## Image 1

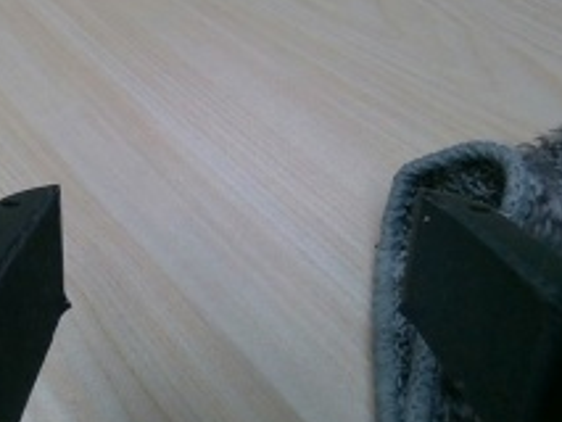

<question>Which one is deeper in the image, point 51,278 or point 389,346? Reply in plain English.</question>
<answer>Between point 389,346 and point 51,278, the greater distance from the camera belongs to point 389,346.</answer>
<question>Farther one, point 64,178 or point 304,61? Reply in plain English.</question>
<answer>Depth comparison of point 64,178 and point 304,61: the farther is point 304,61.</answer>
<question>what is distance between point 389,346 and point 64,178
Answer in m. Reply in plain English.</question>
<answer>Point 64,178 lies at a distance from point 389,346 of about 0.099 m.</answer>
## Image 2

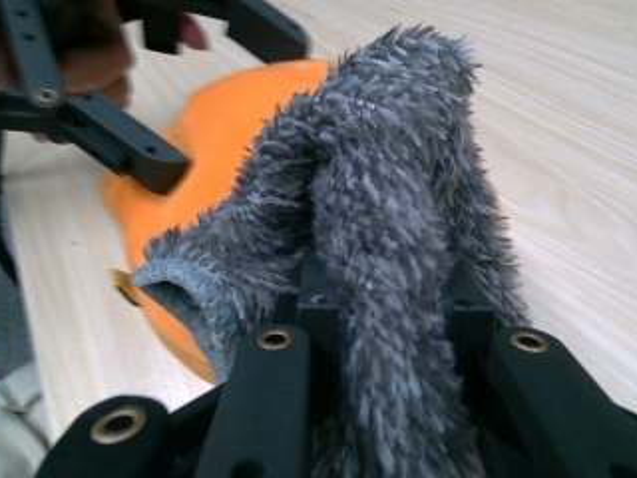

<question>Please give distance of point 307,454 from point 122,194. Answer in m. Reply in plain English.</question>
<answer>Measured point to point, point 307,454 and point 122,194 are 0.136 m apart.</answer>
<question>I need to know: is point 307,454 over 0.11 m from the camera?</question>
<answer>no</answer>
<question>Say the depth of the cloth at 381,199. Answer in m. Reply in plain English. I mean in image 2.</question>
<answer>The depth of the cloth at 381,199 is 0.078 m.</answer>
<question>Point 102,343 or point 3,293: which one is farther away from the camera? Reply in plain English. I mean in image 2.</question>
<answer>Of point 102,343 and point 3,293, the one sitting further away is point 3,293.</answer>
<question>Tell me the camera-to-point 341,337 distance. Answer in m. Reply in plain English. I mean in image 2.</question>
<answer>The range from the camera to point 341,337 is 0.075 m.</answer>
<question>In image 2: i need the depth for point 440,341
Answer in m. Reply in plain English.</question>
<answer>Point 440,341 sits 0.073 m from the camera.</answer>
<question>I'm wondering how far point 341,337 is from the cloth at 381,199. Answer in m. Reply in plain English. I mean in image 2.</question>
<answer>The cloth at 381,199 and point 341,337 are 0.025 m apart.</answer>
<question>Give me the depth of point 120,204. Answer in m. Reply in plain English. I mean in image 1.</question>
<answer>The z-distance from the camera to point 120,204 is 0.159 m.</answer>
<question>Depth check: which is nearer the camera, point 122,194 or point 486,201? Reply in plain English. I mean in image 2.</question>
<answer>Between point 122,194 and point 486,201, the one closer to the camera is point 486,201.</answer>
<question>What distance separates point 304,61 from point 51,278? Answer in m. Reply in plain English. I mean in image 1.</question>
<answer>Point 304,61 and point 51,278 are 0.139 m apart.</answer>
